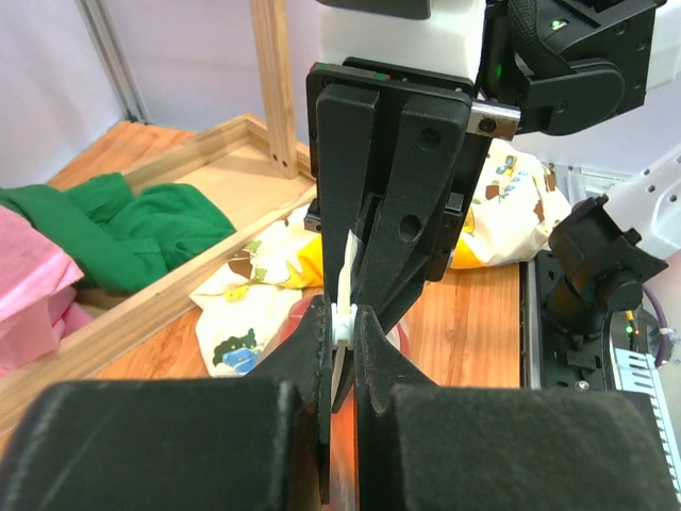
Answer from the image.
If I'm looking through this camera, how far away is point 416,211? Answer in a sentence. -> It's 15.0cm away.
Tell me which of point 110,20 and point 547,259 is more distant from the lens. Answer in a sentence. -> Point 110,20, it's more distant.
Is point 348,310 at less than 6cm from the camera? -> no
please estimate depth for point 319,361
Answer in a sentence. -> The camera is 9.1cm from point 319,361.
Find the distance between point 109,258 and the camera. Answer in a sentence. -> I'd say 44.4cm.
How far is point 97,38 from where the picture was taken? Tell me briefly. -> Roughly 69.7cm from the viewpoint.
